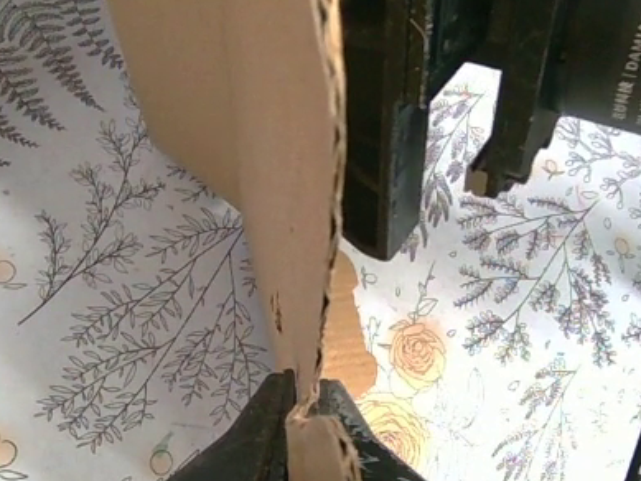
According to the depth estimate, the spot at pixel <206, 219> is 28.4 centimetres from the camera.
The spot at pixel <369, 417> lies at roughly 27.7 centimetres from the camera.
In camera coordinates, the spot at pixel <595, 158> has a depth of 37.9 centimetres.
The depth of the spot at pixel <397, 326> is 29.8 centimetres.
